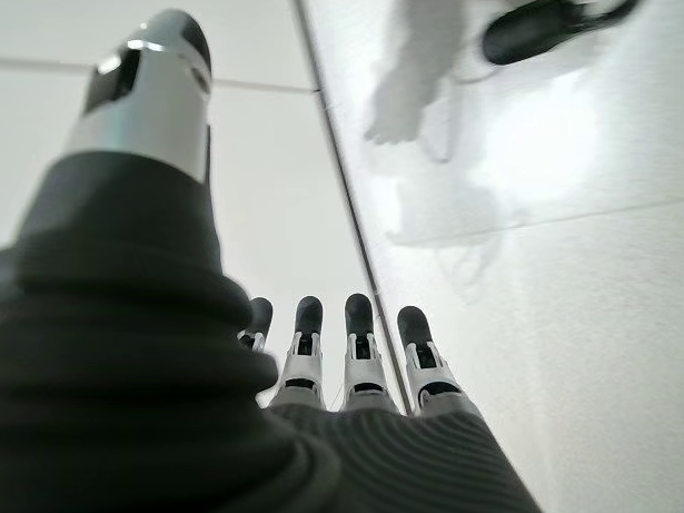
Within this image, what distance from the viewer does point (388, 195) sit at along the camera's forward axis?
650 mm

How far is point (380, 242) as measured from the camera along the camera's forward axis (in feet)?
2.247

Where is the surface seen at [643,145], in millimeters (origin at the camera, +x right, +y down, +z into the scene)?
(414, -153, 480)

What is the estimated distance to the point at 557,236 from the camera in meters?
0.556

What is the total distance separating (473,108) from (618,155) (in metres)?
0.214

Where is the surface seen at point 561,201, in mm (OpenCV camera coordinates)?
(341, -85, 542)

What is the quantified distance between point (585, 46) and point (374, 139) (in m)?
0.321

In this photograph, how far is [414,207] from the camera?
0.639 metres

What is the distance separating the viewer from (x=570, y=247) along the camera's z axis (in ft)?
1.812

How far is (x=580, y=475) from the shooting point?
64.8 centimetres

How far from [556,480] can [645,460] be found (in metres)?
0.163

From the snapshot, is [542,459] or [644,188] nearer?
[644,188]

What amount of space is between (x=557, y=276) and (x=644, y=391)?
23.1 cm

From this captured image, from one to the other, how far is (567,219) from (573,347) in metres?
0.222

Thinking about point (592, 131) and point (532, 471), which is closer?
point (592, 131)

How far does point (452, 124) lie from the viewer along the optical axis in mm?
575

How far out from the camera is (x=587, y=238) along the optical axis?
0.539 m

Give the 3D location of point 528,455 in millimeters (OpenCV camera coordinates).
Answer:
(377, 404, 685)

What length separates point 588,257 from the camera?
544 millimetres

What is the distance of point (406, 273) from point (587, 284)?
0.957 ft
